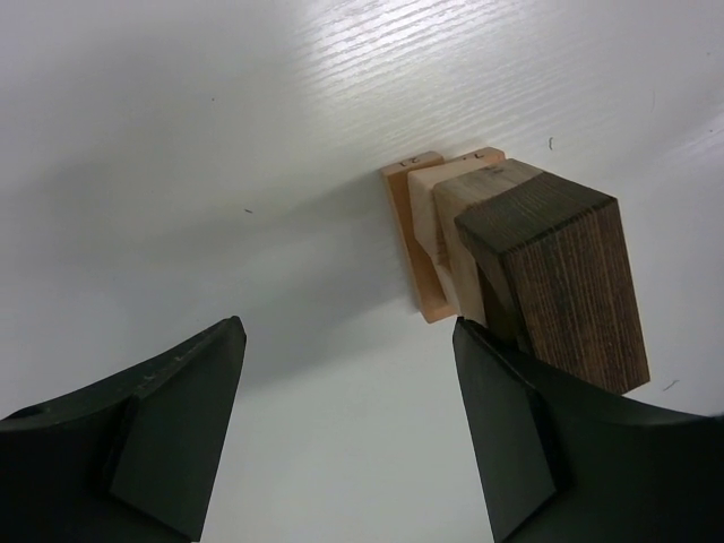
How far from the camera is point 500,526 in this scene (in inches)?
3.98

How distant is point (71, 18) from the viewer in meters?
0.147

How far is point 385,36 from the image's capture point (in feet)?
0.547

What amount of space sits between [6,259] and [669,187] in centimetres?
29.9

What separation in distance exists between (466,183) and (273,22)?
9.2 centimetres

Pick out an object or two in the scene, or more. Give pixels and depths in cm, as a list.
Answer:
- dark top block (554, 283): 10.2 cm

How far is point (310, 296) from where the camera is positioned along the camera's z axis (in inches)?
8.11

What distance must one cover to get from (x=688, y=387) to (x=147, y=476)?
31.9 centimetres

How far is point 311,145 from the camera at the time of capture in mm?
178

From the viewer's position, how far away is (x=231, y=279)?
0.642ft

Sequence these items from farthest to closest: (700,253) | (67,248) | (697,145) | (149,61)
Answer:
(700,253), (697,145), (67,248), (149,61)

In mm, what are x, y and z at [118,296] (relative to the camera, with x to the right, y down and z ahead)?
(-107, 11, 189)

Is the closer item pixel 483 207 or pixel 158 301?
pixel 483 207

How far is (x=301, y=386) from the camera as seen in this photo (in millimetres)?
226

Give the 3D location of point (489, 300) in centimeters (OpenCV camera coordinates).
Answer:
(3.5, 0.8, 12.5)

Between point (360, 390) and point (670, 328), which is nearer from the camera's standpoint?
point (360, 390)

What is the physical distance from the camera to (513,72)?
0.181 m

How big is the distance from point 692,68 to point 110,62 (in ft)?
0.782
